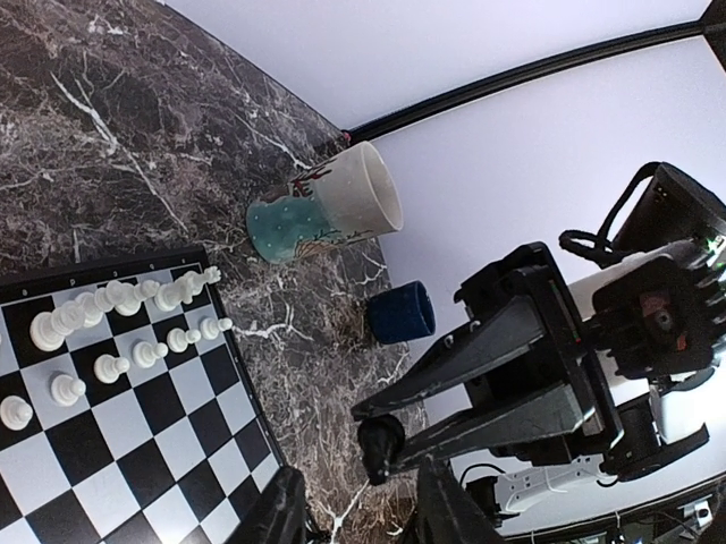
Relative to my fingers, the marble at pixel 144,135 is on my left.
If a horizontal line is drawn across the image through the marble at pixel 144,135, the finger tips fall below it.
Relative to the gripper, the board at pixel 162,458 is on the left.
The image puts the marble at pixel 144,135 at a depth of 27.7 cm.
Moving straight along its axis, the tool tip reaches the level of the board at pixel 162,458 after 7.1 cm.
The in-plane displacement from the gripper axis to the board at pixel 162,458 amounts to 11.6 cm to the left and 9.3 cm down.
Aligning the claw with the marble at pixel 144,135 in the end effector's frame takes 17.7 cm to the left and 7.9 cm up.
